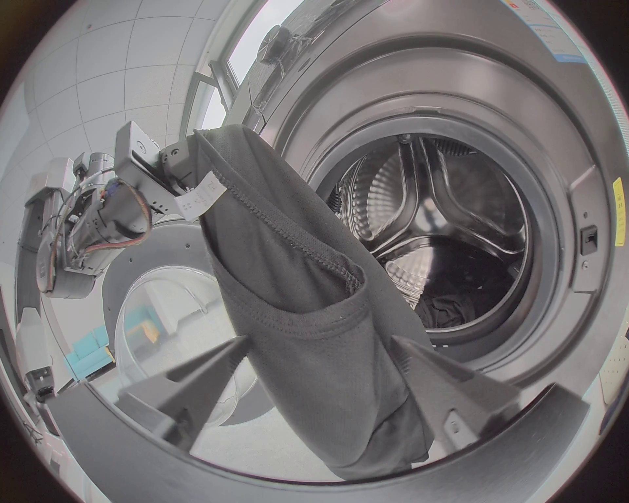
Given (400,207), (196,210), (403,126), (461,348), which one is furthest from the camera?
(400,207)

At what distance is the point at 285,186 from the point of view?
0.11 m

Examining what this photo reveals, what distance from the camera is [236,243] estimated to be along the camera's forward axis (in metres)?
0.09

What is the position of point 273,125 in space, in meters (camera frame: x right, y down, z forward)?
(-0.057, -0.166, 0.191)

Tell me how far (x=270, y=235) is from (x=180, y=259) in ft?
0.82

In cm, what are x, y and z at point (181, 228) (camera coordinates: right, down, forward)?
(-22.7, -3.7, 23.8)

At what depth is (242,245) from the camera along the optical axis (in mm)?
90

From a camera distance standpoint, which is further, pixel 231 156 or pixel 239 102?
pixel 239 102

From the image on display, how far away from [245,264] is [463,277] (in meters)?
0.51

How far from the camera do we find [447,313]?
288 mm

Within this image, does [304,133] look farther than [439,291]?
No

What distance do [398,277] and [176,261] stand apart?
1.783ft

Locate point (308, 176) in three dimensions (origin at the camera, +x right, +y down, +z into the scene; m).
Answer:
(-0.009, -0.089, 0.196)

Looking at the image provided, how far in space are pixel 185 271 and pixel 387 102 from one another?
347 mm

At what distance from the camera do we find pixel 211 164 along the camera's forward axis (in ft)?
0.29

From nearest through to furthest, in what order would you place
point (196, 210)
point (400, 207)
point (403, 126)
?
point (196, 210) → point (403, 126) → point (400, 207)

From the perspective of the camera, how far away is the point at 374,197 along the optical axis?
447mm

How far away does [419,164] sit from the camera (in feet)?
1.07

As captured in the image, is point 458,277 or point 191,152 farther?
point 458,277

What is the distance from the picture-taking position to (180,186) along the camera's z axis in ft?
0.34

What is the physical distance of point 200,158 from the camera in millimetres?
95

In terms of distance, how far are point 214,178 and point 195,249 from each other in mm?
212

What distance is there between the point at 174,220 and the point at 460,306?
566 millimetres
